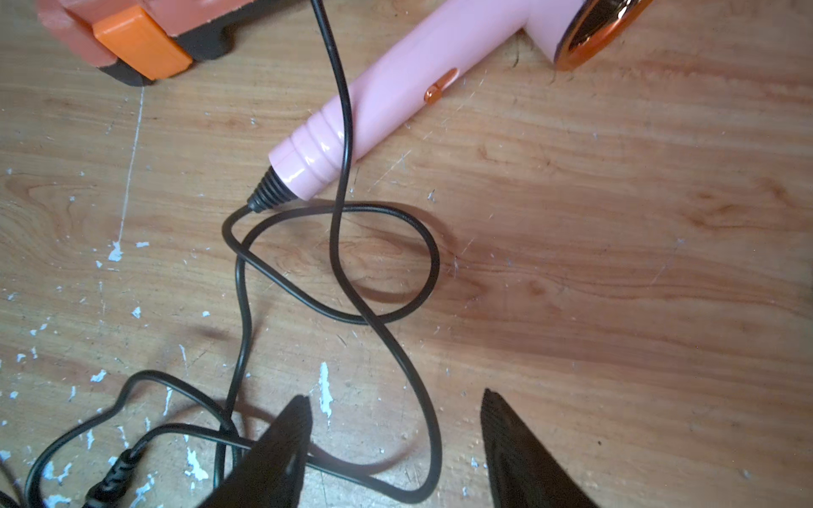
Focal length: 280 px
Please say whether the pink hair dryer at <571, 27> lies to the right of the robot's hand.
yes
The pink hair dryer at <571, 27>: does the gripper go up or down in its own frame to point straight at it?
up
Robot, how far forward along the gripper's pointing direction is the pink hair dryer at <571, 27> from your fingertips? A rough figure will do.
11cm
